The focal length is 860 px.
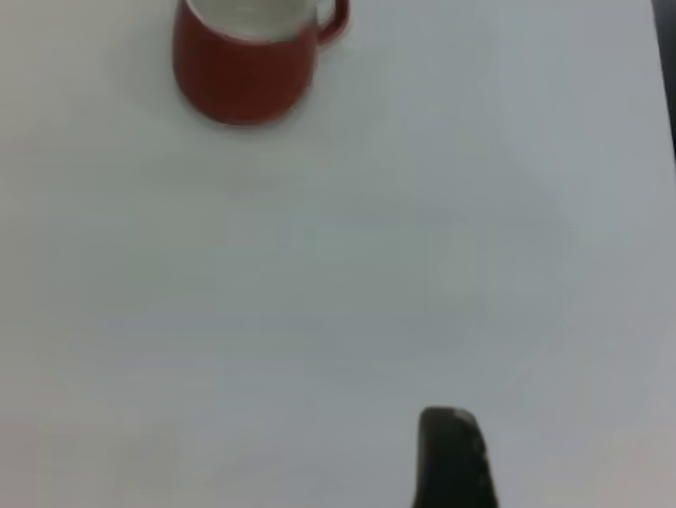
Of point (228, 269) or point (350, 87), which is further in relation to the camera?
point (350, 87)

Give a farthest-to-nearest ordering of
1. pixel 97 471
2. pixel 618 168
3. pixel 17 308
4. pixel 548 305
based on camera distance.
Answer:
pixel 618 168
pixel 548 305
pixel 17 308
pixel 97 471

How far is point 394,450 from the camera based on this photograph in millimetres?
483

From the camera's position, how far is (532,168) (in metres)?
0.587

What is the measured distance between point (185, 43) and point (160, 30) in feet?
0.272

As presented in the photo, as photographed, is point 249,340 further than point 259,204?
No

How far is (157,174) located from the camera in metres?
0.545

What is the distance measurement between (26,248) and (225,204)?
0.122 metres

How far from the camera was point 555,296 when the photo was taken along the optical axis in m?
0.542

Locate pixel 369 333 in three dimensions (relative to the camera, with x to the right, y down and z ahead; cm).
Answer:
(1.8, 4.7, 51.3)

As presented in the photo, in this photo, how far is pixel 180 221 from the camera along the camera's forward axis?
53.1 cm

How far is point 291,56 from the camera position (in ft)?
1.727

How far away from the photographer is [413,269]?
0.538 meters

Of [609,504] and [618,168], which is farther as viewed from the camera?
[618,168]

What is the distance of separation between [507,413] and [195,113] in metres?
0.275

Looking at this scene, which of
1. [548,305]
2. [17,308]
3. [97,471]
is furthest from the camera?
[548,305]

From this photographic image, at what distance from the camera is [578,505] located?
484 mm

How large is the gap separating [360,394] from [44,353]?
17.8 cm

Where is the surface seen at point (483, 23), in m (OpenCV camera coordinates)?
(0.108, -0.172, 0.645)

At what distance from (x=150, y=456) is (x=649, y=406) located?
28.7 cm

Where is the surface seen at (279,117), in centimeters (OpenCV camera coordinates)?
(-3.9, -9.2, 57.7)

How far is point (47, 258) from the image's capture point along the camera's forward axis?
507 mm

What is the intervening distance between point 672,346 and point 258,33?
0.336 m
